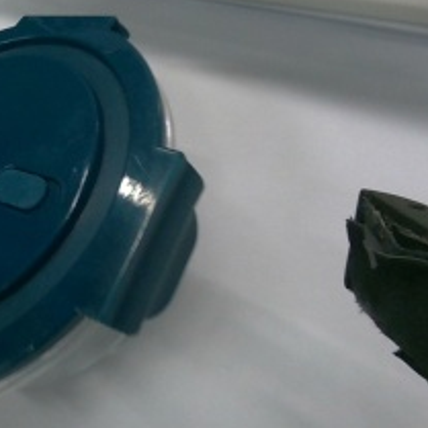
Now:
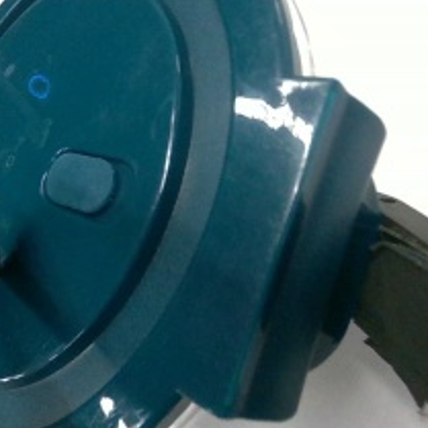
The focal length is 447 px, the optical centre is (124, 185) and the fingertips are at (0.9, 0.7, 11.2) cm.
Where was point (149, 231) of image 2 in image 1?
[65, 224]
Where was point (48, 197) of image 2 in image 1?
out of view
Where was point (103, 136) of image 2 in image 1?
[40, 161]
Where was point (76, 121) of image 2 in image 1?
[21, 149]
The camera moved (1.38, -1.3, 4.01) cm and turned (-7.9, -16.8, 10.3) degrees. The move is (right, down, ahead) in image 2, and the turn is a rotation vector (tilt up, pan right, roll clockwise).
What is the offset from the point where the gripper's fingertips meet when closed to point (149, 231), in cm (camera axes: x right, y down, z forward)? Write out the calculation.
In image 1: (65, 224)
Lens distortion: small
Without the rotation = (65, 224) rotated by (7.9, 16.8, -10.3) degrees = (199, 160)
Parallax in y = 160 - 231 = -71 px
Pixels from centre = 160 - 185 = -25 px
Depth = (focal length * move down - pixels from centre * move ahead) / parallax = (447 * (-1.3) - (-25) * 4.01) / (-71) = (-581.1 - (-100.25)) / (-71) = -480.85 / (-71) = 6.8 cm
Right of the camera = (x - centre x) * depth / focal length = (149 - 124) * 6.8 / 447 = 0.4 cm
Down from the camera = (y - centre y) * depth / focal length = (231 - 185) * 6.8 / 447 = 0.7 cm
Offset = (right, down, depth) - fingertips = (0.4, 0.7, 6.8) - (0.9, 0.7, 11.2) = (-0.5, 0.0, -4.4) cm
Between the fingers? maybe
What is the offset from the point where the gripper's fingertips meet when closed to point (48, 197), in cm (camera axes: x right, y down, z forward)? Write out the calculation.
In image 1: out of view, so can't triangulate
Depth by eye ~ 8.8 cm
Right of the camera = (x - centre x) * depth / focal length = (48 - 124) * 8.8 / 447 = -1.5 cm
Down from the camera = (y - centre y) * depth / focal length = (197 - 185) * 8.8 / 447 = 0.2 cm
Offset = (right, down, depth) - fingertips = (-1.5, 0.2, 8.8) - (0.9, 0.7, 11.2) = (-2.4, -0.5, -2.4) cm
Between the fingers? maybe
